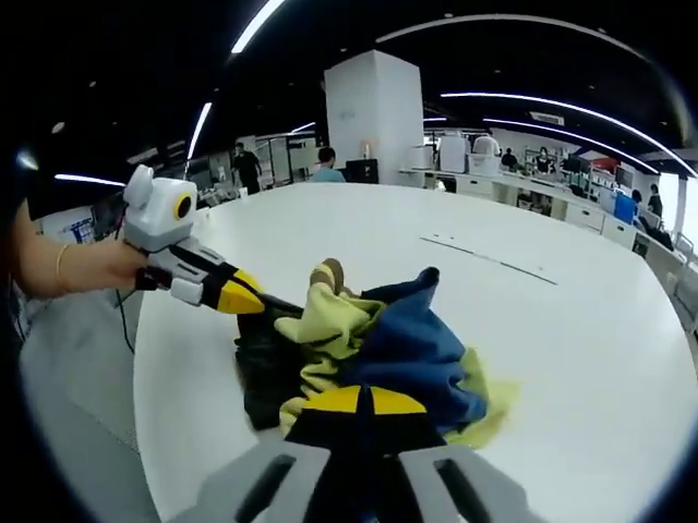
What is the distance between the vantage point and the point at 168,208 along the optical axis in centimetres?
15.4

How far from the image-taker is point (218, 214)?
3.290 ft

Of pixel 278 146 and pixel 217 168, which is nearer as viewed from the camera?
pixel 217 168

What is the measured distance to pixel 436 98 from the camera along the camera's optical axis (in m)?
3.634

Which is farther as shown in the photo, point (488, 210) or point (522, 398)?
point (488, 210)

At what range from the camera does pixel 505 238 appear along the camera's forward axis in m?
0.463

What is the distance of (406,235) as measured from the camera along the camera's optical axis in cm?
48.3

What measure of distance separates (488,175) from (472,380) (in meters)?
2.261

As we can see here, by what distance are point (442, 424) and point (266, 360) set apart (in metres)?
0.146

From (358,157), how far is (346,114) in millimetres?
634

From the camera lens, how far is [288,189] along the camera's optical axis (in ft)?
4.796

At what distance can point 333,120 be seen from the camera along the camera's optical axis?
252.4 cm

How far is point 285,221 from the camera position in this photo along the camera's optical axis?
67.0 cm

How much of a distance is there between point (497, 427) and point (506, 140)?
723.5 centimetres

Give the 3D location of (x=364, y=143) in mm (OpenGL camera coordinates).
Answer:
(54, 1588, -2338)

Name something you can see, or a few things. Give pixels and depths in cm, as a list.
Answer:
- garment (365, 349): 14.7 cm

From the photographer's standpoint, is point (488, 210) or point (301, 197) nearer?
point (488, 210)

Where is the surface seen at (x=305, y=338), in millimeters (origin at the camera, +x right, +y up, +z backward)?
(-39, -42, -158)
